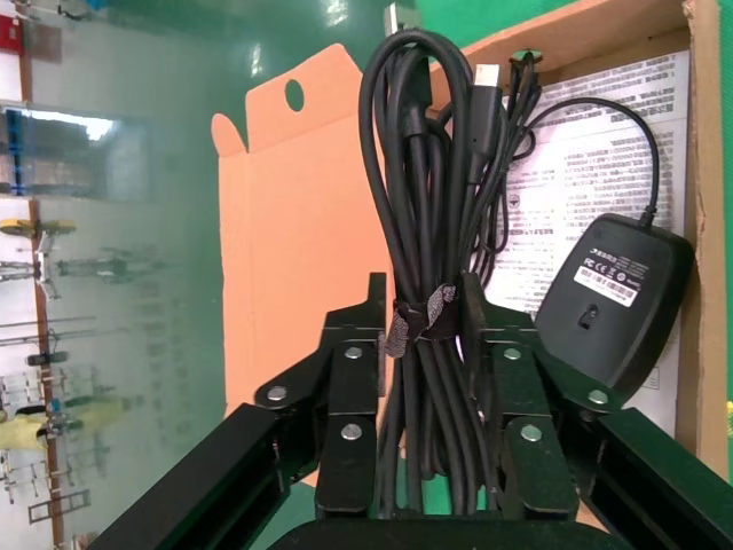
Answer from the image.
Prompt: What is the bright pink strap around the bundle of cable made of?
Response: The strap around the cable isn't bright pink; it's dark grey and black.

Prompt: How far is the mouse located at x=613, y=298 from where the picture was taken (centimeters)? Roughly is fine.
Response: 23

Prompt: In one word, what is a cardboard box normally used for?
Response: Storage

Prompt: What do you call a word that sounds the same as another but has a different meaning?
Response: A homophone

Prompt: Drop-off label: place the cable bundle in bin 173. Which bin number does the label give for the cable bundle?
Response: Bin 173

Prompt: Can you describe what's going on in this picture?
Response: A black gripper is holding a strapped bundle of black cable over an open cardboard box that has printed paper and a black corded device in it.

